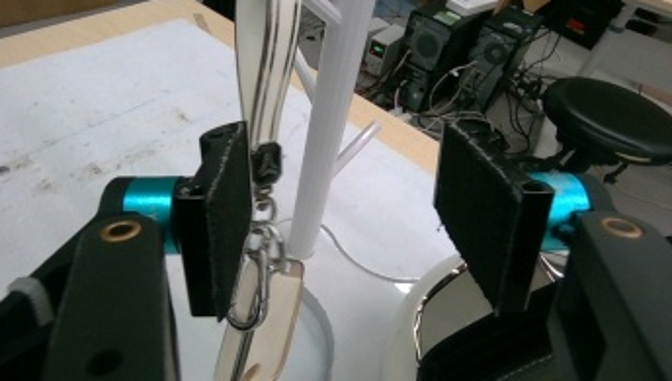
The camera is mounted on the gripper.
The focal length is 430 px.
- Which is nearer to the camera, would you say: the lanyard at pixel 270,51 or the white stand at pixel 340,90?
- the lanyard
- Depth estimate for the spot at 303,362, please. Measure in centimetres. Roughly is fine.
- approximately 27 cm
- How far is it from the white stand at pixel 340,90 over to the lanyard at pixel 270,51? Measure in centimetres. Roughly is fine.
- approximately 7 cm
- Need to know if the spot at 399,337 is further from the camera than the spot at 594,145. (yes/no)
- no
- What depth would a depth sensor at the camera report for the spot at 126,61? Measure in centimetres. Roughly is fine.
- approximately 46 cm
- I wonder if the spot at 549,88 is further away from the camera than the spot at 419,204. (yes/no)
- yes
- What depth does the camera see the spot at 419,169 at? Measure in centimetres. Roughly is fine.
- approximately 42 cm
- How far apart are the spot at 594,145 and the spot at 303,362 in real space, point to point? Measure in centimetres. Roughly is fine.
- approximately 92 cm
